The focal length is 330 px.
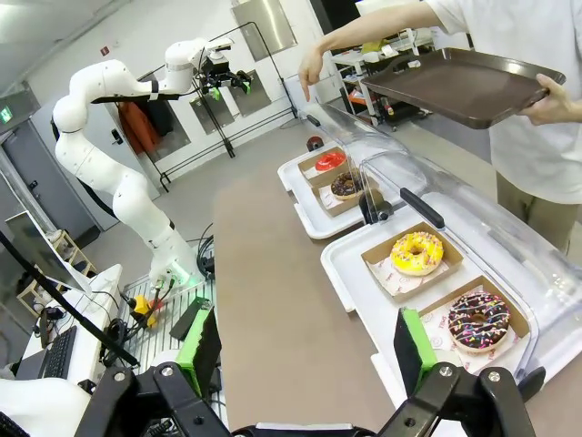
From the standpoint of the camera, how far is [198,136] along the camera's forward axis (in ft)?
13.197

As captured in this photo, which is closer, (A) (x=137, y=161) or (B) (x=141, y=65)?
(B) (x=141, y=65)

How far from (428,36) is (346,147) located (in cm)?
315.9

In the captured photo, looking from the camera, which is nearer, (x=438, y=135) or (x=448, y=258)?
(x=448, y=258)

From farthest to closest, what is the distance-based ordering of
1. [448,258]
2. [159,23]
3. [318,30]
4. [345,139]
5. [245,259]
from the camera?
[318,30] → [159,23] → [245,259] → [345,139] → [448,258]

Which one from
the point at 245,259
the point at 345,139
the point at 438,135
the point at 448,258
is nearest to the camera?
the point at 448,258

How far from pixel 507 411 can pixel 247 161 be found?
362.9 centimetres

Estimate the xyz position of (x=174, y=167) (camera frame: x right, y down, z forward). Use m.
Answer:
(-1.551, -0.762, 4.120)

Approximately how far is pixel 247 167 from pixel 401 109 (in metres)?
1.704

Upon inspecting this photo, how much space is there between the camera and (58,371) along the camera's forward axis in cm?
81.2

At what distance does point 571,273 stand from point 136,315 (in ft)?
3.498

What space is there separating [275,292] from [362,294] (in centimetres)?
19.1

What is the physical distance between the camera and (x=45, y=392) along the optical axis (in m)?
0.310

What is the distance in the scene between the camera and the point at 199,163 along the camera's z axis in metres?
4.171

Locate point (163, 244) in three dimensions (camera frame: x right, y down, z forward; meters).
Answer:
(-0.412, 0.059, 1.004)

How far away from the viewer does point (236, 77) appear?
88.5 cm

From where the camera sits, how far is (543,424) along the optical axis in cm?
26.8

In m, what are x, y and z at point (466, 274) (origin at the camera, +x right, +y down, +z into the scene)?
(0.294, 0.081, 0.498)

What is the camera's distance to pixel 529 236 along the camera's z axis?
0.320 meters

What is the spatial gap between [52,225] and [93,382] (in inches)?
141.59

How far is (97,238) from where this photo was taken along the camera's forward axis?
12.733 ft

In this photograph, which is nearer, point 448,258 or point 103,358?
point 448,258

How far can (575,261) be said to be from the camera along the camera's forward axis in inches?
48.71
